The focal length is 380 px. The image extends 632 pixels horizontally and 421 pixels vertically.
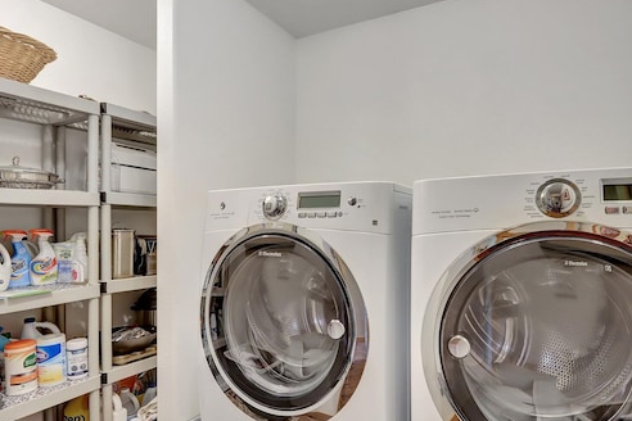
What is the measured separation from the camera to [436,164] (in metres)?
1.76

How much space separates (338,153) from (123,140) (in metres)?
1.24

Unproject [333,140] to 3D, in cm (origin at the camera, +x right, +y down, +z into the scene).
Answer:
(10, -37, 205)

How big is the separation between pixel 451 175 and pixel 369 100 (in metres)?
0.57

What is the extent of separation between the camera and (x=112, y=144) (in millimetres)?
1921

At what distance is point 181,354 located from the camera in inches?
57.5

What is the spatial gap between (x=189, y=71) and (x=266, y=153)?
52 centimetres

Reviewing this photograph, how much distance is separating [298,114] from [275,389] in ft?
4.88

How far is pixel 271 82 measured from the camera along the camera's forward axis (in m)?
2.01

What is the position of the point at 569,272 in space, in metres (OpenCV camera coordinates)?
(0.57, 0.14, 0.79)

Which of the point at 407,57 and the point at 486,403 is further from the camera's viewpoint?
the point at 407,57

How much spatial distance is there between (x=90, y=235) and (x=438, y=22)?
1832 mm

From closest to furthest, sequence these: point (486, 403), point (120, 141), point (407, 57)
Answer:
point (486, 403)
point (407, 57)
point (120, 141)

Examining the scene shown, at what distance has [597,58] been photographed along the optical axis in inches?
56.8

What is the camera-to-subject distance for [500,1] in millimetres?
1656

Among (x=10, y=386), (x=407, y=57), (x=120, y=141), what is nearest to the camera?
(x=10, y=386)

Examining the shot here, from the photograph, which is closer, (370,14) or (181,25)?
(181,25)

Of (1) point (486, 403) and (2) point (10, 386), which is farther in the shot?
(2) point (10, 386)

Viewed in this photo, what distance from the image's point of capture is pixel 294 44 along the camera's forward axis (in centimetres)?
219

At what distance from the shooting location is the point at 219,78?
1683 millimetres

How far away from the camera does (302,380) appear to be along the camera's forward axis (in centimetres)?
112

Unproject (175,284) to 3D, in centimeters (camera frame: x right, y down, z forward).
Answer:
(-52, 28, 146)

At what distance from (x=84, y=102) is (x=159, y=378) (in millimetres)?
1194
